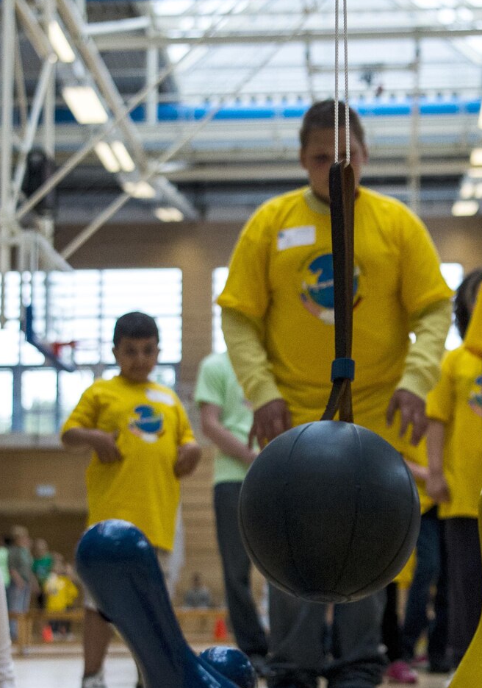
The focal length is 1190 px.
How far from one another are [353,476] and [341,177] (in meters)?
0.33

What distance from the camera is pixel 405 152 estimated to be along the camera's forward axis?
1353 centimetres

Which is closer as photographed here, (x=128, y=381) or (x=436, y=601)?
(x=128, y=381)

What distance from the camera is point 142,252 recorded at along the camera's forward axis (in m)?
17.5

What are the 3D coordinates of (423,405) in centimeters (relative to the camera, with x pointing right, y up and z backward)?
(39, -13, -255)

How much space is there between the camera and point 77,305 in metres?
17.4

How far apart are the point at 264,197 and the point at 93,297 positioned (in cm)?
288

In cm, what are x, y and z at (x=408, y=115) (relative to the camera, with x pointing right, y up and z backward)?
(185, 250, -1336)

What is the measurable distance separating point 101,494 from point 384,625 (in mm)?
1518

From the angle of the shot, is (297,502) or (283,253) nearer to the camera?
(297,502)

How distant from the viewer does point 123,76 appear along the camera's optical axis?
44.9 feet

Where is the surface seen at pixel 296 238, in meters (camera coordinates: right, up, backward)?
(0.13, 0.25, -2.85)

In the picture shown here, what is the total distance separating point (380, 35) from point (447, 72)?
4.09m

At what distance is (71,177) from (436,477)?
42.1 feet

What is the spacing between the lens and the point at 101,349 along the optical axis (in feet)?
51.9

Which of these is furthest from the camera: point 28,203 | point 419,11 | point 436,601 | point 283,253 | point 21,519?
point 21,519

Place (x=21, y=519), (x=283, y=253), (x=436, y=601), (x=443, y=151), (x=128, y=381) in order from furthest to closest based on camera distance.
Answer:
(x=21, y=519) > (x=443, y=151) > (x=436, y=601) > (x=128, y=381) > (x=283, y=253)

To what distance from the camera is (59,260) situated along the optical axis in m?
10.2

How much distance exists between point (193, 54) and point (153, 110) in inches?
31.9

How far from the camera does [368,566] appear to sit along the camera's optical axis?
1.34m

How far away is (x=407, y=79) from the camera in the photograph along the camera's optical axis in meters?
13.7

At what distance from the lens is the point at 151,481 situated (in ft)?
13.0

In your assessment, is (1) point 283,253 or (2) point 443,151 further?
(2) point 443,151
